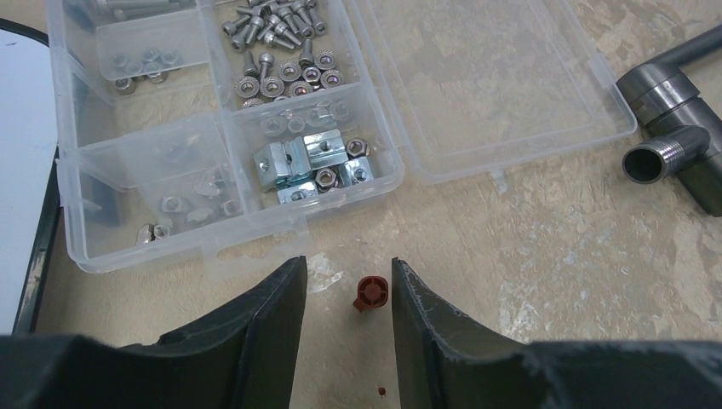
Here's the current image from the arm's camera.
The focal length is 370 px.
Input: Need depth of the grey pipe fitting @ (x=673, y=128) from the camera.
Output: about 18.5 centimeters
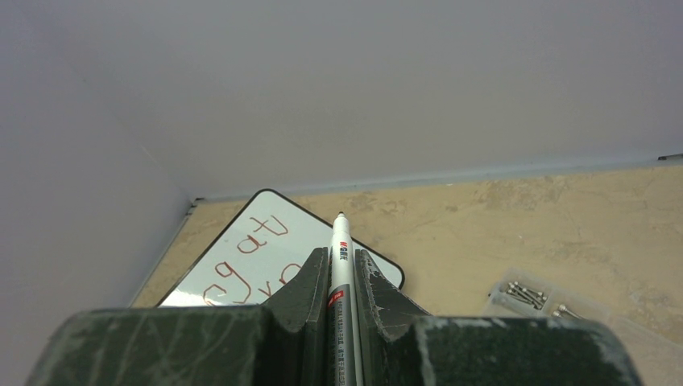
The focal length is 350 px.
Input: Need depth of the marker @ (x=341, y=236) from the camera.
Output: about 15.5 centimeters
